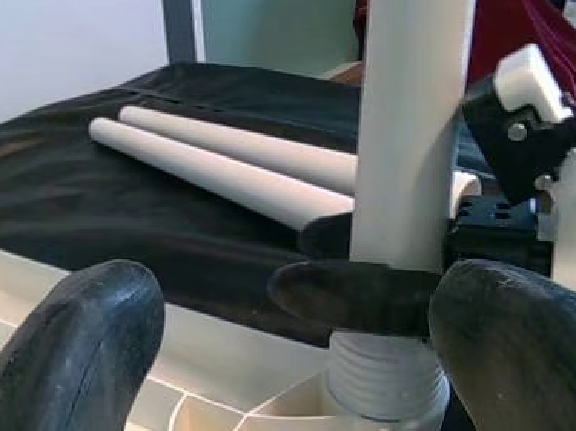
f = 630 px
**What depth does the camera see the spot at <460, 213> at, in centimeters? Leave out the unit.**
25.6

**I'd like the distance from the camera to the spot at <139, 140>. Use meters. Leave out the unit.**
0.658

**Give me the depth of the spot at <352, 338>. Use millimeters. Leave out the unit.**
259

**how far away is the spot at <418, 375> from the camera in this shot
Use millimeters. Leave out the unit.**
258

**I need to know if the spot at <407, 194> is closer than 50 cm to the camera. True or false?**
true

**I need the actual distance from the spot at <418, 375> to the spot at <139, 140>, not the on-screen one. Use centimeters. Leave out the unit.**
47.6

